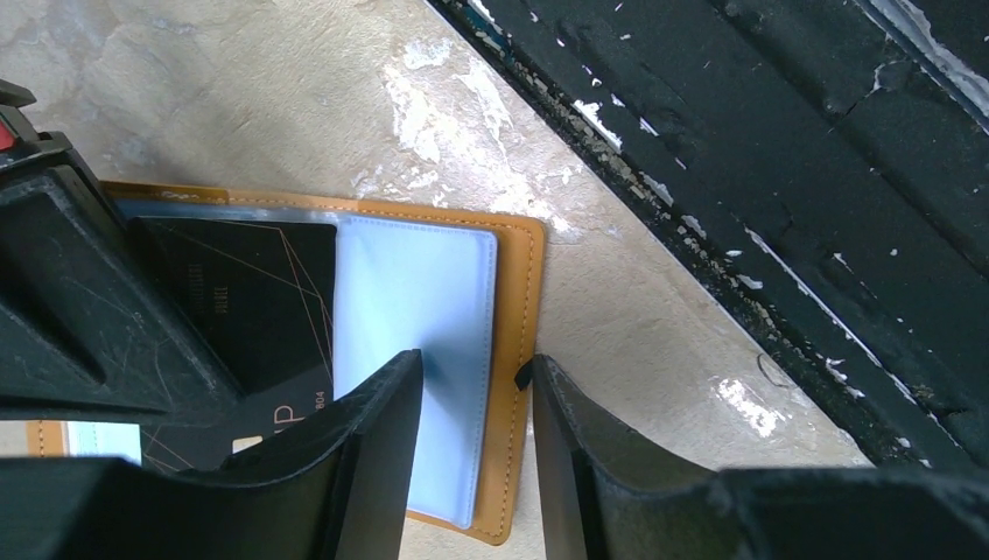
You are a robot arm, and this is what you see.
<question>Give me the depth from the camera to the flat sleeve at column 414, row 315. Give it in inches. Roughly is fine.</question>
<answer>6</answer>
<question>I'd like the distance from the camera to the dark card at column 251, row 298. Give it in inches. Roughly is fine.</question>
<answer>6</answer>
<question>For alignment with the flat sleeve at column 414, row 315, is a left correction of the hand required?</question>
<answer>yes</answer>
